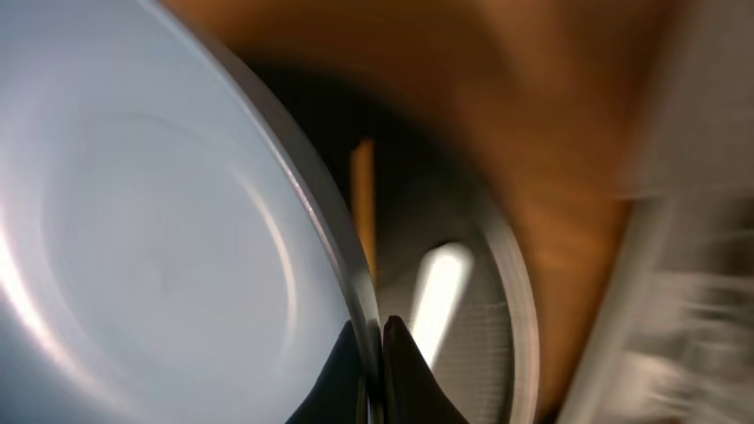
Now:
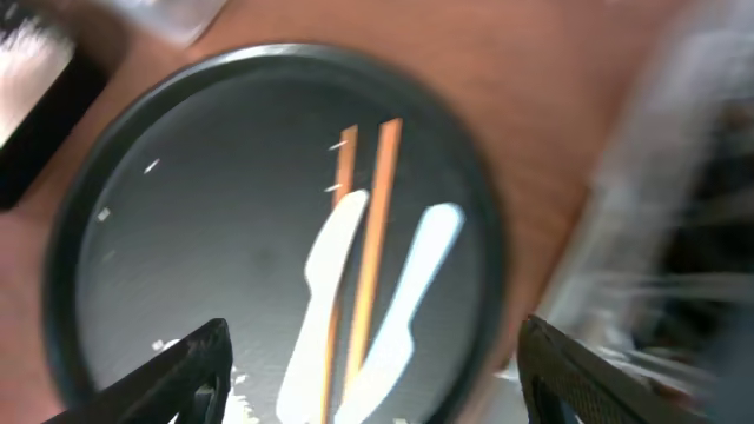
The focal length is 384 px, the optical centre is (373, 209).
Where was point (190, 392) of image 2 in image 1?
on the gripper
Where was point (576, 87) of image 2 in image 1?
[577, 65]
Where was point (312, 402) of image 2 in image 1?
out of view
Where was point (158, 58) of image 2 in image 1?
hidden
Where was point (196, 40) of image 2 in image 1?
hidden
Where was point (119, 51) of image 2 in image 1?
out of view
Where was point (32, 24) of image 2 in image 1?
out of view
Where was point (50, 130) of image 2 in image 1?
out of view
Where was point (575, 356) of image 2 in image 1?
on the gripper
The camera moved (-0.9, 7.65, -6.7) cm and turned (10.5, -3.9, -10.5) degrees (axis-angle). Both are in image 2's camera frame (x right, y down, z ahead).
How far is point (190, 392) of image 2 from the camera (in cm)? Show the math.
In image 1: it moves with the camera, so can't triangulate
Depth ≈ 7.9 cm
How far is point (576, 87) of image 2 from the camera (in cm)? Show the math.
In image 1: (577, 65)
Lens distortion: small
With the camera's turn undone = (577, 65) rotated by (-10.5, 3.9, 10.5) degrees = (619, 177)
Shift in y = 177 - 87 = 90 px
Pixels from centre = 177 - 209 = -32 px
Depth = (focal length × move down - pixels from centre × move ahead) / shift = (384 × 7.65 - (-32) × (-6.7)) / 90 = (2937.6 - 214.4) / 90 = 2723.2 / 90 = 30.3 cm
